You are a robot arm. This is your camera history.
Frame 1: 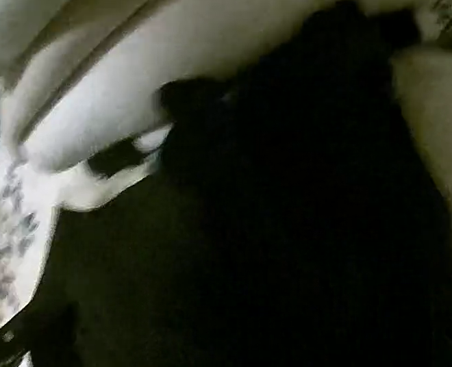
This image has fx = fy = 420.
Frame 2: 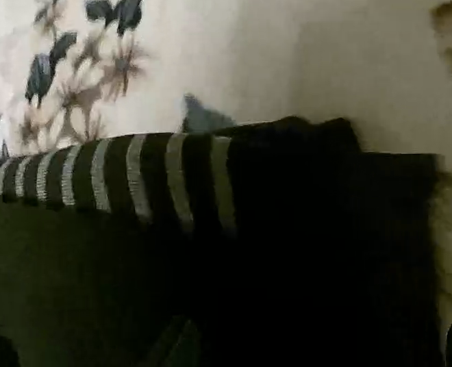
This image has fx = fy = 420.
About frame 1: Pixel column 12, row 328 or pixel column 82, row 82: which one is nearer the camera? pixel column 82, row 82
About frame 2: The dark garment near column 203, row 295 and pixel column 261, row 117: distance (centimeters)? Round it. 8
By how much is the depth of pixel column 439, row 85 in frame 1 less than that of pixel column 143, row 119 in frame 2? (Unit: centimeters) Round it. 5
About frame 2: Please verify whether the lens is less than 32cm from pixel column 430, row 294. yes
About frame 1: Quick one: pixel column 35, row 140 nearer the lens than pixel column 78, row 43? no
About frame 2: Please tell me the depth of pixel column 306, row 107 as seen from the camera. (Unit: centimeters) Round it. 17
